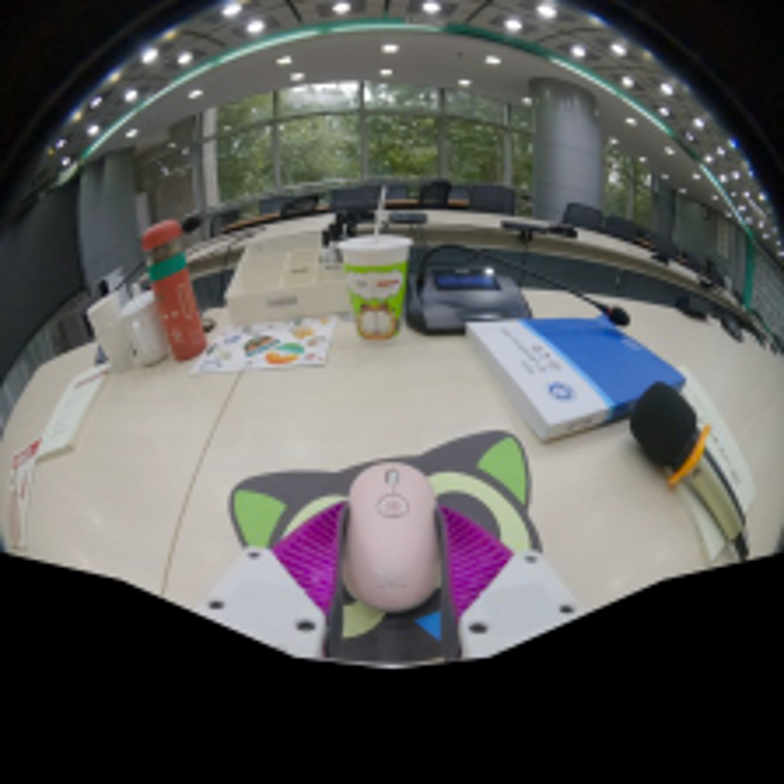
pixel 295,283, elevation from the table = 6cm
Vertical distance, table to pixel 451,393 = 0cm
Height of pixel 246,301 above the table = 4cm
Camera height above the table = 20cm
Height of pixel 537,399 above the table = 3cm
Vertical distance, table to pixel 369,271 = 11cm
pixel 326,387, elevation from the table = 0cm
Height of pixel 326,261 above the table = 8cm
